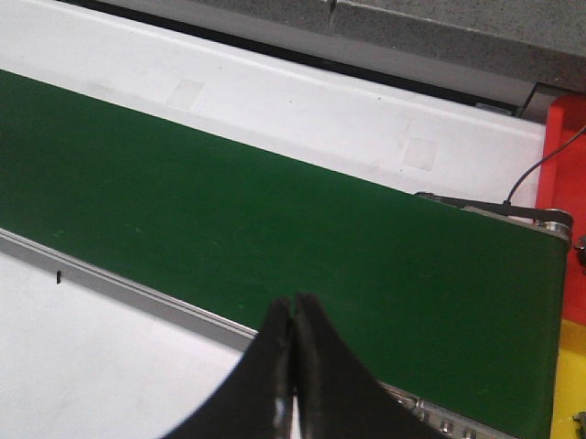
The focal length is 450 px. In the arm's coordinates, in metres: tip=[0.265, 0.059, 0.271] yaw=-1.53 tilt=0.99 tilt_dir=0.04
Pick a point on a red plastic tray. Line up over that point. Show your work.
Red plastic tray: at (562, 177)
Where the gripper would land: below the picture
Gap right in the picture: about 0.261 m
Gap up in the picture: about 0.244 m
Picture right, in the arm's axes = (cos(yaw), sin(yaw)) = (cos(-1.53), sin(-1.53)) = (0.041, -0.999)
Picture up, in the arm's axes = (-sin(yaw), cos(yaw)) = (0.999, 0.041)
Move = gap right * picture right + gap up * picture up = 0.261 * (0.041, -0.999) + 0.244 * (0.999, 0.041) = (0.254, -0.251) m
New position = tip + move = (0.265, 0.059) + (0.254, -0.251) = (0.519, -0.192) m
Distance to move = sqrt(0.254^2 + (-0.251)^2) = 0.357 m
Lined up already (within 0.02 m)? 0.357 >= 0.02, so no
